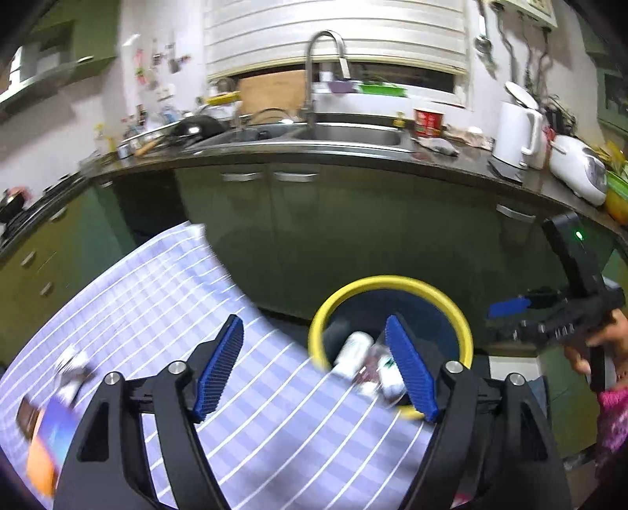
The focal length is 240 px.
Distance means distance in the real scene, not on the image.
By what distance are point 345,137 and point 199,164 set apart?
0.530 meters

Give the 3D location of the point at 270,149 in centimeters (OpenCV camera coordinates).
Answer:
(-11.3, -30.3, 61.5)

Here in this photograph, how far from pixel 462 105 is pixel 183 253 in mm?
1239

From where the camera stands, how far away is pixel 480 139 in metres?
0.720

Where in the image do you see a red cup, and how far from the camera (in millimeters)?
(428, 121), 750 millimeters

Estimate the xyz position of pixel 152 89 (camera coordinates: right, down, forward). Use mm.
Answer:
(-1084, -1157, 1064)

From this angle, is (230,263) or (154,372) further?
(230,263)

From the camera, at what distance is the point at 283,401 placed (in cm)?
20.1

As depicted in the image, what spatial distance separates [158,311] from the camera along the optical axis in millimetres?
287

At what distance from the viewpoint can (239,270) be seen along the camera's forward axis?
3.237ft

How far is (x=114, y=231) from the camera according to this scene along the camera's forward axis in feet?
3.931

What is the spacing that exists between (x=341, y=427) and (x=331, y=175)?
563mm

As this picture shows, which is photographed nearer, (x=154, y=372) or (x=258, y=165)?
(x=154, y=372)

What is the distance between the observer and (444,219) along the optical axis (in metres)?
0.566

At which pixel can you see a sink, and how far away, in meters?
[353,135], 0.828 meters

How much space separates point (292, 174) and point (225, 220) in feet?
1.137

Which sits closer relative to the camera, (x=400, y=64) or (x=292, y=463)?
(x=292, y=463)

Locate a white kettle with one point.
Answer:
(514, 135)

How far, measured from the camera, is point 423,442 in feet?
0.508

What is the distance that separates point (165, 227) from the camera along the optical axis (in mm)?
979
